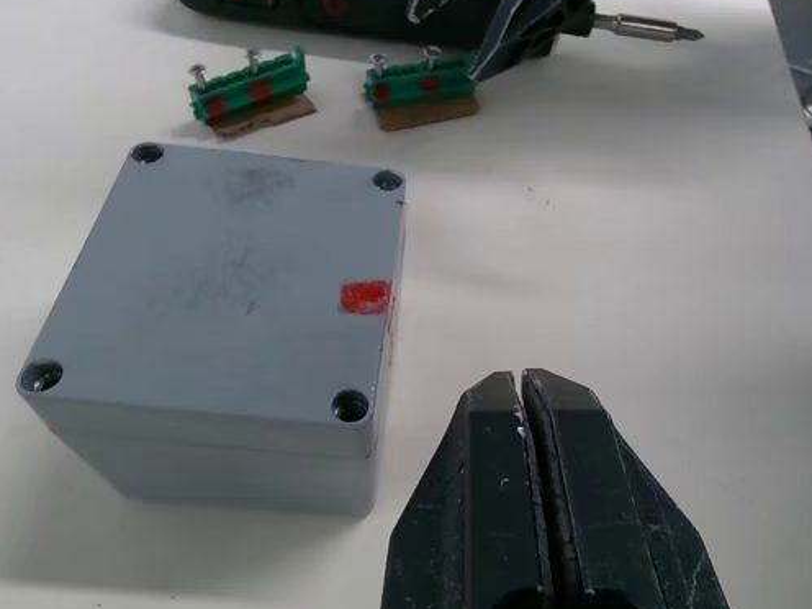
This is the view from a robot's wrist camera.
Input: What width must the gripper clear to close on the grey box at x=212, y=357?
[A] 7 cm
[B] 19 cm
[C] 11 cm
[D] 4 cm
Output: [A] 7 cm
